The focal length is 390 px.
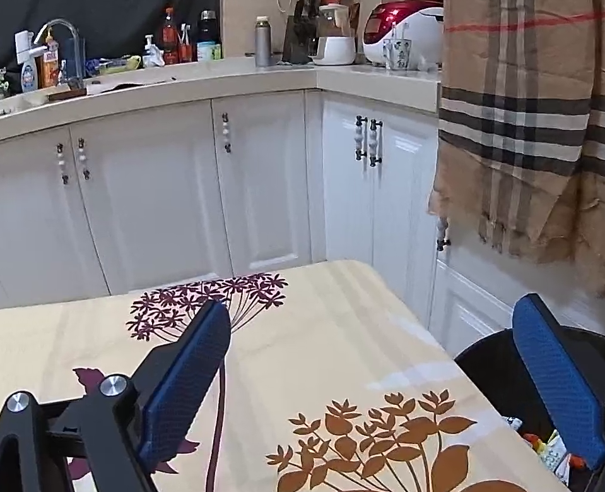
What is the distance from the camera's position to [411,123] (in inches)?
30.87

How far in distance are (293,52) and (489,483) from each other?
5.042 ft

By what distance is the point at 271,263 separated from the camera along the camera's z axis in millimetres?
1385

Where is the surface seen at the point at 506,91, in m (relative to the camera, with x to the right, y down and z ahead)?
(0.288, -0.218, 0.465)

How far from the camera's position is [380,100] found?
83.4 cm

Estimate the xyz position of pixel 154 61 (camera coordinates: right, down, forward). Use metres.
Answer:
(-0.654, -0.740, 1.417)

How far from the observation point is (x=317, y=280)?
0.41 meters

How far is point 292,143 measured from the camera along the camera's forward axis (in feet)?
3.96

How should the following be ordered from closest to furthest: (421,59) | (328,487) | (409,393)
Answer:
(328,487)
(409,393)
(421,59)

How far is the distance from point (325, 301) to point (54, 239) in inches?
40.89

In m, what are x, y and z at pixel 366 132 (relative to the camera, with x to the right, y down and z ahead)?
(0.161, -0.287, 0.946)

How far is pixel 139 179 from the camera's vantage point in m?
1.07

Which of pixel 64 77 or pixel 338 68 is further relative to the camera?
pixel 64 77

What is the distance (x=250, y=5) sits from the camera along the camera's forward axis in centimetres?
142.1

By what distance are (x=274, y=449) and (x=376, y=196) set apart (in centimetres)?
83.4

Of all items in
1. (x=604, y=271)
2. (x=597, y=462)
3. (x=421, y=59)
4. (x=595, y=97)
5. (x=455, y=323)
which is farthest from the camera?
(x=421, y=59)

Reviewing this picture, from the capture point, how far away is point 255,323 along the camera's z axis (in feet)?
1.17

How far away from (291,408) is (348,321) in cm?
10.8

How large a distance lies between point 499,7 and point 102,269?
1.25m

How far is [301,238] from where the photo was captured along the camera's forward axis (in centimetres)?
138.5

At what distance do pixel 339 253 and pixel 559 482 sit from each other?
3.828 feet

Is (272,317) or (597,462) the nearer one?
(597,462)

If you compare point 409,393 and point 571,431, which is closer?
point 571,431
